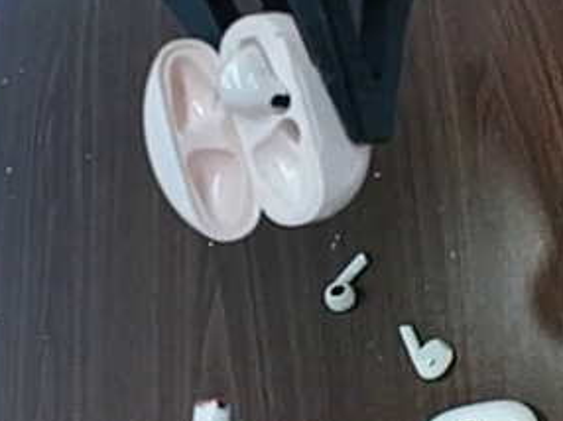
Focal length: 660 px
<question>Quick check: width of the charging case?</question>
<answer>4.3 cm</answer>
